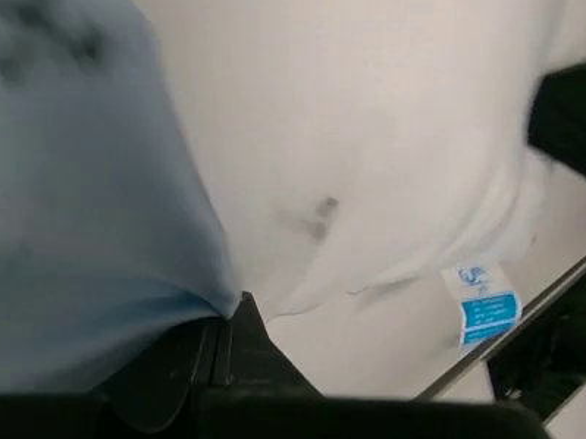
Question: How far is the point at (441, 300) from where the picture was taken? Roughly is fine.
Answer: 48 cm.

Question: Compute the depth of the point at (527, 144) in camera coordinates. Roughly is fine.
Answer: 31 cm.

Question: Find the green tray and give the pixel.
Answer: I don't see the green tray anywhere in the frame.

Question: Check whether the camera can see a tag. Reply YES or NO.
Answer: YES.

